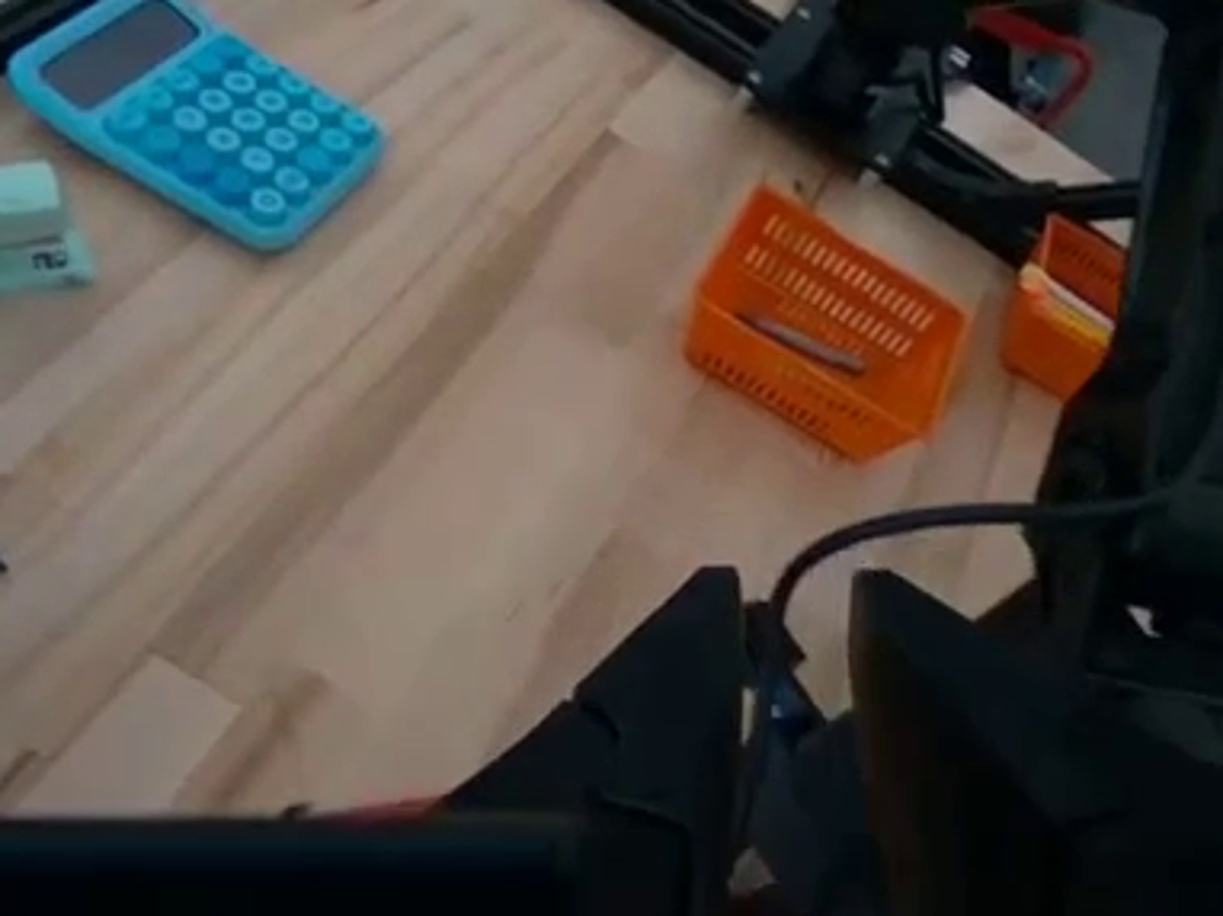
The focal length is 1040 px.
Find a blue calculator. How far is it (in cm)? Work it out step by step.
Location: (184, 110)
Edges: (62, 27), (334, 202)
Apparent size = sqrt((334 - 62)^2 + (202 - 27)^2) = 323 px
True size ≈ 15.9 cm
Distance = focal length * true size / apparent size = 1040 * 15.9 / 323 = 51.2 cm
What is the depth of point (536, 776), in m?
0.064
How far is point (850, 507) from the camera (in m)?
0.593
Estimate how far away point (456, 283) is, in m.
0.566
